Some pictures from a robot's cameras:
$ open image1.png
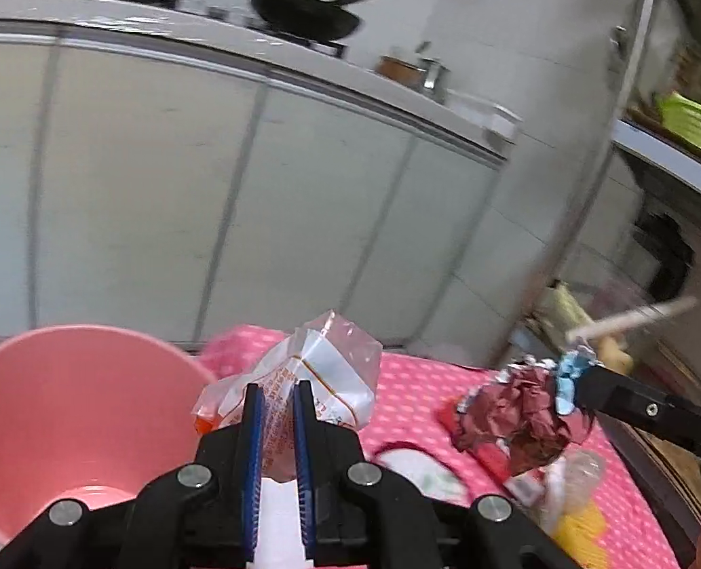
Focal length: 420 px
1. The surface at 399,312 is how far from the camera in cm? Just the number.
131.3
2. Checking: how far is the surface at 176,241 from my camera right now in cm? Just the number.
79.9
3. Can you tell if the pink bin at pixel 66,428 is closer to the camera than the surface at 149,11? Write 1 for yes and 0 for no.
1
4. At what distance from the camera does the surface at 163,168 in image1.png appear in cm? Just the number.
70.0
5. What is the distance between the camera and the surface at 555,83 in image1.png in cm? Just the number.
100.1
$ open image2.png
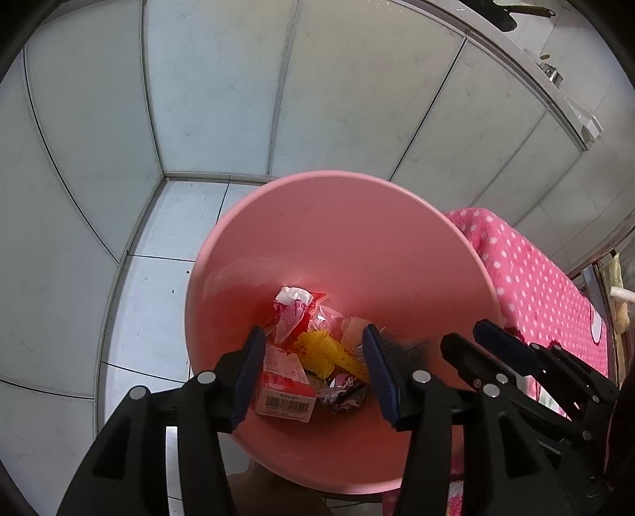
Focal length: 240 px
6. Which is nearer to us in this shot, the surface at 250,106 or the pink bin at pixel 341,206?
pink bin at pixel 341,206
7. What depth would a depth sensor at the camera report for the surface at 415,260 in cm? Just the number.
21.8
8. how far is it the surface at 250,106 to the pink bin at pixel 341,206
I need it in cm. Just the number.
52.5
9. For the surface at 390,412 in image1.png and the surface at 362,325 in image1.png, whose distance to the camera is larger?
surface at 362,325 in image1.png
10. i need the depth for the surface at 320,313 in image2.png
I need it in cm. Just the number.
34.1
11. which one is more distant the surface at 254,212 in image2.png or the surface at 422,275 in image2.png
surface at 422,275 in image2.png
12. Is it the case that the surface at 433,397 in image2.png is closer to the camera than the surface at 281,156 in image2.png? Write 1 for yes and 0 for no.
1
